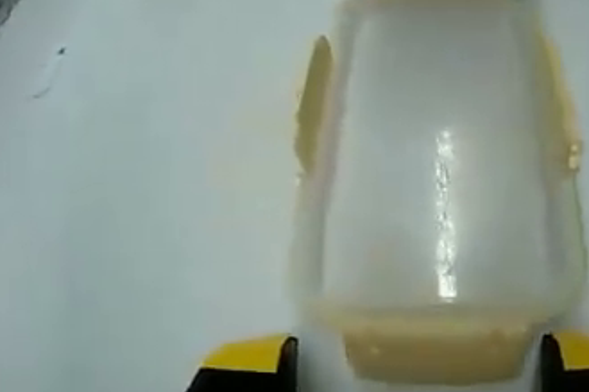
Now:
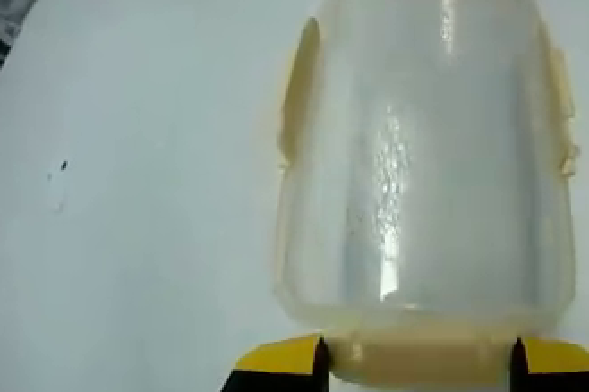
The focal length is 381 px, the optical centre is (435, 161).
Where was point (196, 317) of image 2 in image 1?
[173, 116]
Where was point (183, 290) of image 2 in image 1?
[166, 95]
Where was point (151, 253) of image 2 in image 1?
[139, 76]
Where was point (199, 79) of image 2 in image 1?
out of view
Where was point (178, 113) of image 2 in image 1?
out of view
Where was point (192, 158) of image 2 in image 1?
out of view
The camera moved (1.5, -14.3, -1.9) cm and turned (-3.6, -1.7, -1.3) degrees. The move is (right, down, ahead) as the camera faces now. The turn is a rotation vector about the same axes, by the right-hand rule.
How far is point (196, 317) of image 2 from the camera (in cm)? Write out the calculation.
Match in image 1: (173, 116)
Lens distortion: too large to triangulate
Depth ≈ 19.9 cm
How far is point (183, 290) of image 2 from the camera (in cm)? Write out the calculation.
Match in image 1: (166, 95)
Lens distortion: too large to triangulate
Depth ≈ 20.7 cm
